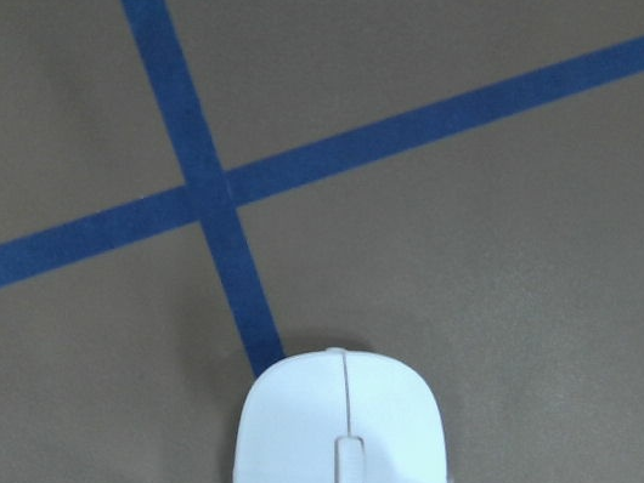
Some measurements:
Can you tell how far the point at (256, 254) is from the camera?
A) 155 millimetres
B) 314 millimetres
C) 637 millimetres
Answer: A)
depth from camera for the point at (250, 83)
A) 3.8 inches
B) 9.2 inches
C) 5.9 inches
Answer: C)
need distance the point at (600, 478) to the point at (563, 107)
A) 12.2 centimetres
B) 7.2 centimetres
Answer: A)
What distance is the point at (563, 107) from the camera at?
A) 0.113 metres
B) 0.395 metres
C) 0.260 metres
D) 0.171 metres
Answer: D)
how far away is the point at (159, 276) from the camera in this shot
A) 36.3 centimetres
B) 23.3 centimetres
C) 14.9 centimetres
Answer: C)
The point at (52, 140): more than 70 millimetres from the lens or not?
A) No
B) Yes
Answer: B)
